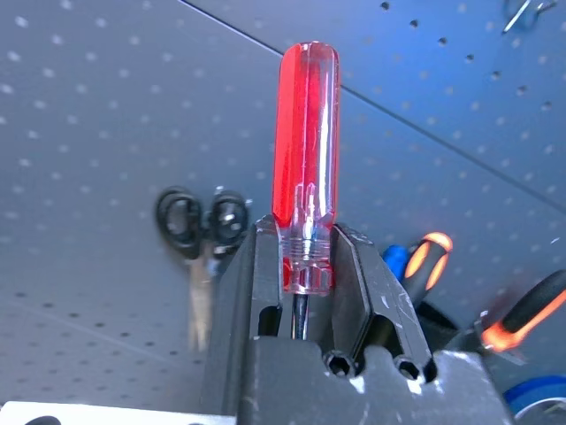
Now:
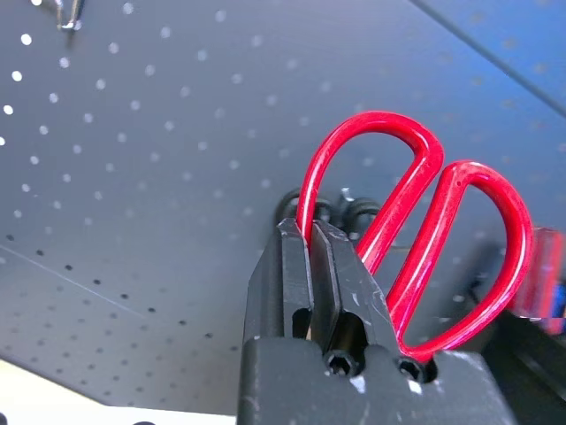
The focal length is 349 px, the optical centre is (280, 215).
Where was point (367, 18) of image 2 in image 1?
[210, 66]
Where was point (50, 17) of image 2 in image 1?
out of view
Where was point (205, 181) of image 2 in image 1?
[105, 202]
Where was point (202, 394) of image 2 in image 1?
[132, 396]
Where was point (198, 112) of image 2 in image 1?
[92, 148]
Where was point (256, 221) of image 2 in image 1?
[152, 233]
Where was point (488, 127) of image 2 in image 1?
hidden
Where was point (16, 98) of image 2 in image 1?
out of view
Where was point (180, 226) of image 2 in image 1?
[90, 243]
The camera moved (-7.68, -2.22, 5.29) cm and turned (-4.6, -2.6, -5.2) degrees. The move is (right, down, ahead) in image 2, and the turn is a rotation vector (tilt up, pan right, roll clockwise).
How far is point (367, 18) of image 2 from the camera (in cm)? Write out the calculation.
Same point in image 1: (210, 66)
Lens distortion: small
Corrected for the turn = (210, 66) rotated by (4.6, 2.6, 5.2) degrees = (239, 28)
Parallax in x = 239 - 367 = -128 px
Pixels from centre = 239 - 280 = -41 px
Depth = (focal length × move right - pixels from centre × move ahead) / parallax = (349 × (-7.68) - (-41) × 5.29) / (-128) = (-2680.32 - (-216.89)) / (-128) = -2463.43 / (-128) = 19.2 cm
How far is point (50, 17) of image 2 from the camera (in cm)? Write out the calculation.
Same point in image 1: out of view, so can't triangulate
Depth by eye ≈ 20.2 cm
